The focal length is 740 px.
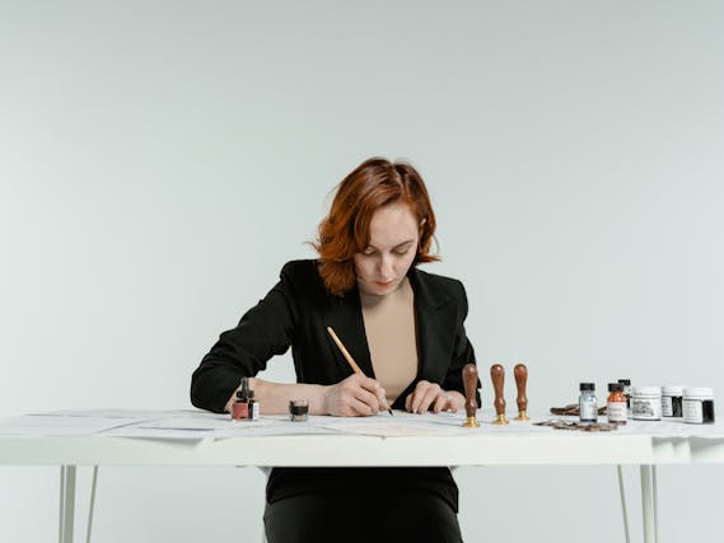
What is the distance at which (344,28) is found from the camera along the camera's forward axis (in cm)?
335

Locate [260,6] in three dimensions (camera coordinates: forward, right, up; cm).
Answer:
(336, -46, 119)

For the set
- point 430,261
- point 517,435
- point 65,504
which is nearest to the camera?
point 517,435

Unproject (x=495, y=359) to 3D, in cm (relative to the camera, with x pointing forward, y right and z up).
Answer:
(314, 56, -37)

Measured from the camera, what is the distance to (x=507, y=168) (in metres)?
3.24

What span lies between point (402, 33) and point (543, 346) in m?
1.53

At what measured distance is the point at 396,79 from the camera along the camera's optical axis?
3331mm

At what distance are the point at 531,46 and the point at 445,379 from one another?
1902 mm

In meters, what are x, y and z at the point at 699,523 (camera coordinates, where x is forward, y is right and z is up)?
(3.12, 1.42, -1.06)

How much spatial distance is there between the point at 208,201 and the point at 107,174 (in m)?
0.46

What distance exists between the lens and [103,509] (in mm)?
3008

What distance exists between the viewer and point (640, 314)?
3.15m

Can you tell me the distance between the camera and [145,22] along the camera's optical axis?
334 centimetres

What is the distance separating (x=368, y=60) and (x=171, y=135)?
0.94 m

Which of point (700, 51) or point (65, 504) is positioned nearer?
point (65, 504)

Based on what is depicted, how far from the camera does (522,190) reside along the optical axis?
10.6 ft

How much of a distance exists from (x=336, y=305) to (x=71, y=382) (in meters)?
1.70

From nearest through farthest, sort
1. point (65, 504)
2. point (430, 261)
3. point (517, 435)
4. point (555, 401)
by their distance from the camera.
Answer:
point (517, 435) → point (65, 504) → point (430, 261) → point (555, 401)

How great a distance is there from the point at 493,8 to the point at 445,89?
0.44 m

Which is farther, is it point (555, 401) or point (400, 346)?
point (555, 401)

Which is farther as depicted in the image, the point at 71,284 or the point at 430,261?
the point at 71,284

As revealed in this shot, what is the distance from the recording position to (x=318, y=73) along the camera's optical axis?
10.9 ft

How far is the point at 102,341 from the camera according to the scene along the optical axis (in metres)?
3.13
